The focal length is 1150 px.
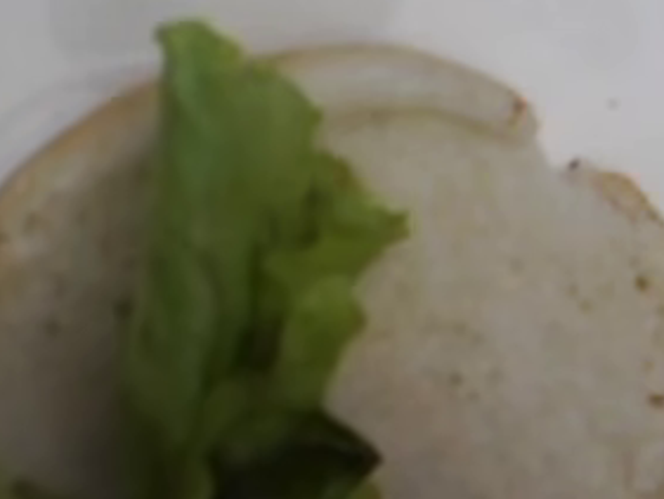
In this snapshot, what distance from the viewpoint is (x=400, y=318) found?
12.9cm

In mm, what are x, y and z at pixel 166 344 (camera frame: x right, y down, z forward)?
(-16, 9, 111)

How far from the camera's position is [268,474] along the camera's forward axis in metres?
0.11

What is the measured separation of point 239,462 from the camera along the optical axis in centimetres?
11.4

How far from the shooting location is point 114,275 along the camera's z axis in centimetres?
12.5

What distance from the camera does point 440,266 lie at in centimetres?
12.8

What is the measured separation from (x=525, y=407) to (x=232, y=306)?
39 millimetres

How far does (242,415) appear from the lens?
0.11 m

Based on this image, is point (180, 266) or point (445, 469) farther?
point (445, 469)

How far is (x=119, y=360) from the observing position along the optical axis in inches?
4.96

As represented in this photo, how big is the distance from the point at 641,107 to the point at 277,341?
54 mm

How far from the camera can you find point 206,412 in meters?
0.11

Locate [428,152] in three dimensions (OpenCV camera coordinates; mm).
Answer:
(10, -10, 126)

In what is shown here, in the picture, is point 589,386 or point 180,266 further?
point 589,386

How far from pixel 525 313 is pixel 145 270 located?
0.04 meters

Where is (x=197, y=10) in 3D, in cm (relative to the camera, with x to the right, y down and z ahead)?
(-1.5, -2.7, 13.1)

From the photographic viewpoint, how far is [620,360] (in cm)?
13.1

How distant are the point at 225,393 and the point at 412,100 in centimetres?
3.8

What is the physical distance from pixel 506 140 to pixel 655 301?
0.03m

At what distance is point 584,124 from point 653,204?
0.043 ft
